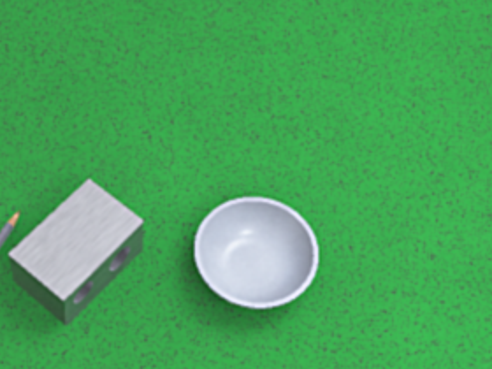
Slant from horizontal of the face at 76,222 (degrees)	0
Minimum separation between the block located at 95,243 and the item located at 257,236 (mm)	38
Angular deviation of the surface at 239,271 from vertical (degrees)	90
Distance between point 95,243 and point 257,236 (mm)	127
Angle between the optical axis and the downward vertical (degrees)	32
